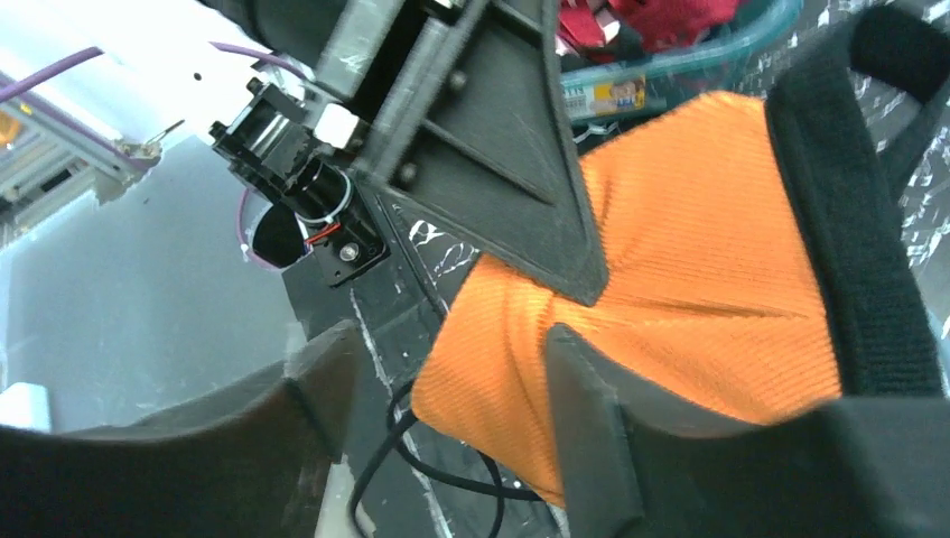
For a narrow frame that holds only half the photo, right or left, which half should go in so the part of the teal basket at pixel column 618, row 90 is excluded?

left

If this picture were projected onto a translucent screen, which side would the bag at pixel column 756, row 311 be on for someone watching from behind it: left or right?

left

